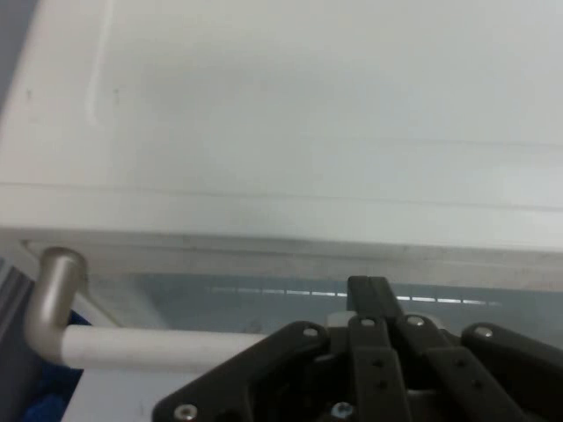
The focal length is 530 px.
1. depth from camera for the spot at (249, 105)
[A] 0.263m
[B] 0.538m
[A]
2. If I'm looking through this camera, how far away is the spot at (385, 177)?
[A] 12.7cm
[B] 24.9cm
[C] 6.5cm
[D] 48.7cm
[B]
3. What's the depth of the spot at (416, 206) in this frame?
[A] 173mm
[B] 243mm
[B]
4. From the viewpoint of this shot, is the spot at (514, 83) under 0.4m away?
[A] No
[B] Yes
[B]
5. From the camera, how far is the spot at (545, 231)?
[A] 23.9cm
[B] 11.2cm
[A]
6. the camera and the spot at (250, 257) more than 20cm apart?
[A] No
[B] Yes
[B]
